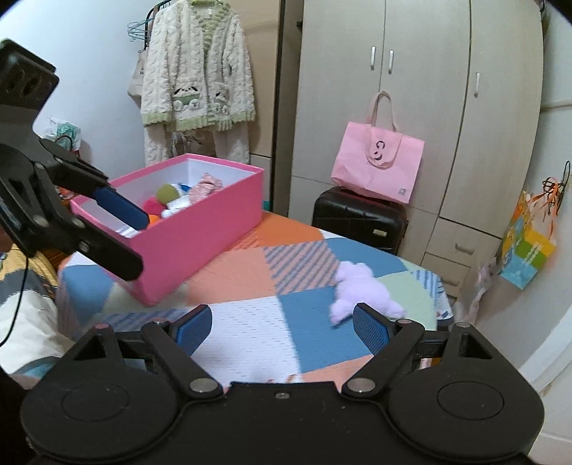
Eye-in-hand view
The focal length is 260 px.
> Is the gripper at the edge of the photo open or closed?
The gripper is open.
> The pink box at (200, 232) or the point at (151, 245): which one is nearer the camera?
the point at (151, 245)
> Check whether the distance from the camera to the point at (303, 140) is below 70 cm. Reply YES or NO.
NO
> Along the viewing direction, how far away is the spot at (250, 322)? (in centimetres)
32.1 cm
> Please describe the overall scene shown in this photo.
The photo shows a room with a patterned floor covering made up of blue, white, orange and green patches, on which a pale pink plush toy lies. A large open bin filled with colourful items is on the left, near light-coloured knitted garments on hangers. Tall pale cabinets stand in the background, with a handbag resting on a dark suitcase in front of them.
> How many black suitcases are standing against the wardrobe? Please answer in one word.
One
